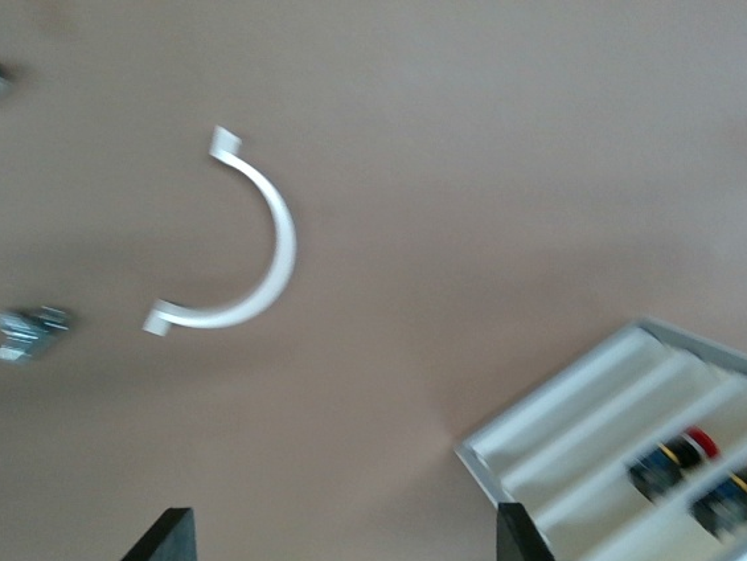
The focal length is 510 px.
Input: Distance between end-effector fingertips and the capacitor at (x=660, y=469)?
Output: Approximately 41.3 cm.
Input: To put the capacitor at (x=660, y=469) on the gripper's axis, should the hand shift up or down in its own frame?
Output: Down.
